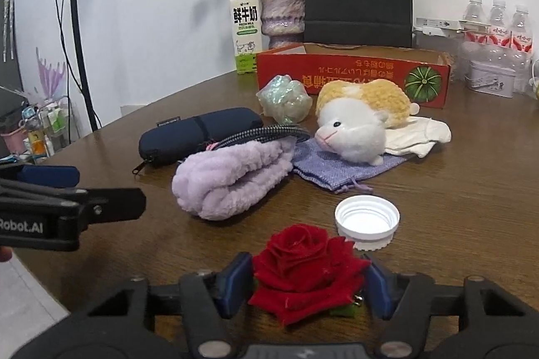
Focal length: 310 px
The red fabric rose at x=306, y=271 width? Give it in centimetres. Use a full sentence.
From the image, the width of the red fabric rose at x=306, y=271 is estimated at 4.3 cm.
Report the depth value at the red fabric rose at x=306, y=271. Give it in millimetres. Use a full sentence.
In camera coordinates, the red fabric rose at x=306, y=271 has a depth of 122 mm.
